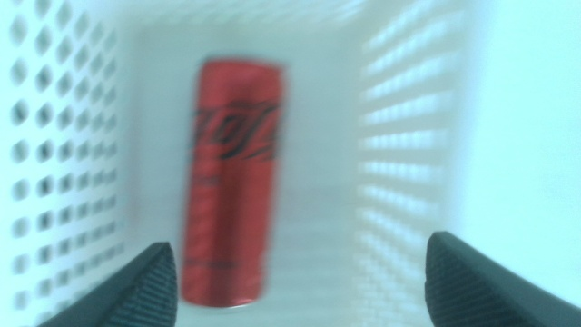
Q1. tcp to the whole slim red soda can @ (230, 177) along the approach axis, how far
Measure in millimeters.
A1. 96

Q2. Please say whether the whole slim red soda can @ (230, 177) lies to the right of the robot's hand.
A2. no

